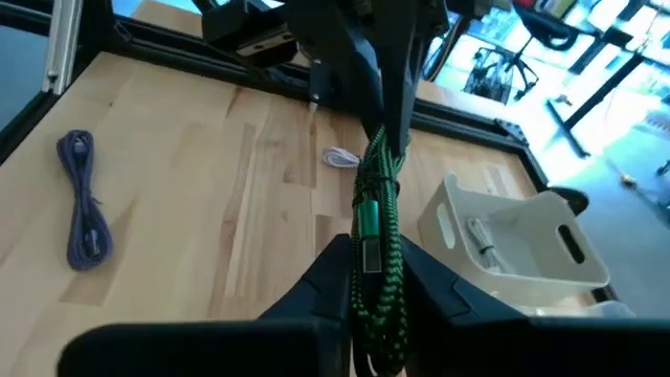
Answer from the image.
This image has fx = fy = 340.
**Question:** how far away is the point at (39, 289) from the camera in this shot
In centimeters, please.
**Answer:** About 27.4 cm

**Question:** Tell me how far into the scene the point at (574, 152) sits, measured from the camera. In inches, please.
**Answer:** About 106.4 in

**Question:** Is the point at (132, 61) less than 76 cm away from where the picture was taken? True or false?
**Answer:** True

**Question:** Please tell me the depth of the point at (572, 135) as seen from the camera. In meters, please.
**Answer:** About 2.872 m

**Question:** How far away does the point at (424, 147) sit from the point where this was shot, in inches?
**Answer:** About 22.9 in

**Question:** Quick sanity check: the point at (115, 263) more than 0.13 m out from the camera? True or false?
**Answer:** True

